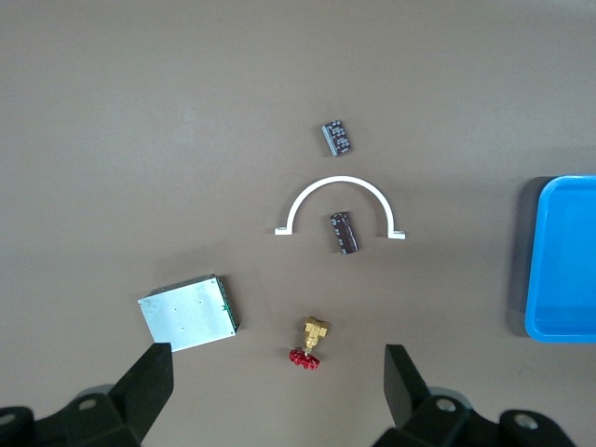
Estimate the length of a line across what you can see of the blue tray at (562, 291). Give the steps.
Actual span ≈ 26.0 cm
Edges: (560, 177), (560, 341)
Span in pixels = 341 − 177 = 164 px
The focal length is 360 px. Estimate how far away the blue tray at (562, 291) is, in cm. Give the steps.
Distance from the camera = focal length × actual span ÷ span in pixels = 360 × 26.0 ÷ 164 = 57.1 cm
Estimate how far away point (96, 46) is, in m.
0.527
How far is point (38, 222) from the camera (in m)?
0.575
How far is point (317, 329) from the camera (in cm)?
57.9
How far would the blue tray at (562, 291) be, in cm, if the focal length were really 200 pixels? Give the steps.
Distance from the camera = focal length × actual span ÷ span in pixels = 200 × 26.0 ÷ 164 = 31.7 cm
